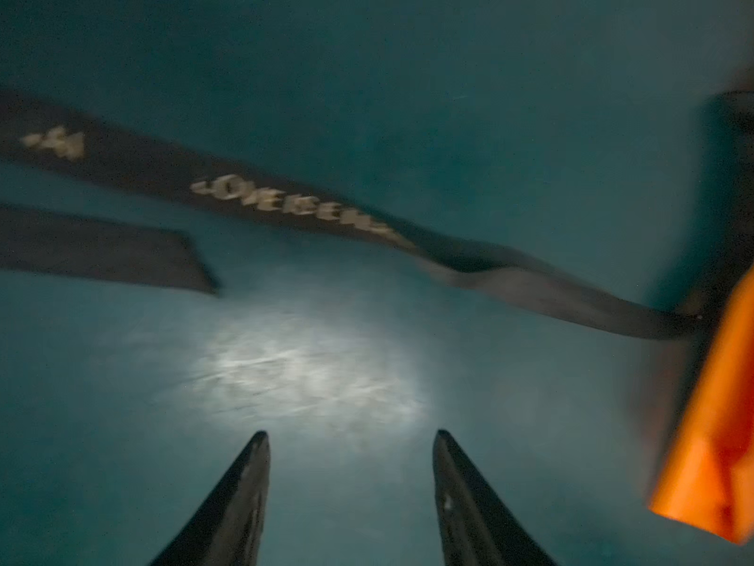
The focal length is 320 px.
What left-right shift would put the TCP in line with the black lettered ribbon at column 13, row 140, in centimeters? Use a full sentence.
The lateral offset of the black lettered ribbon at column 13, row 140 from the gripper fingertips is 13.1 centimetres left.
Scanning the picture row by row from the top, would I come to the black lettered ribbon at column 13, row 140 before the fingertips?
Yes.
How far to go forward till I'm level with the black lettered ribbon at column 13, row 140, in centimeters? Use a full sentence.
Along the gripper's pointing direction, the black lettered ribbon at column 13, row 140 lies ahead of the fingertips by 7.4 centimetres.
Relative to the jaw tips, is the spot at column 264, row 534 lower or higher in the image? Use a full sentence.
The spot at column 264, row 534 is lower in the image.
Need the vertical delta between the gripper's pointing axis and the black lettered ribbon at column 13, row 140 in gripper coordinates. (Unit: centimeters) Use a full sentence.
In the tool frame, the up-or-down offset from the tool line to the black lettered ribbon at column 13, row 140 is 7.6 centimetres up.
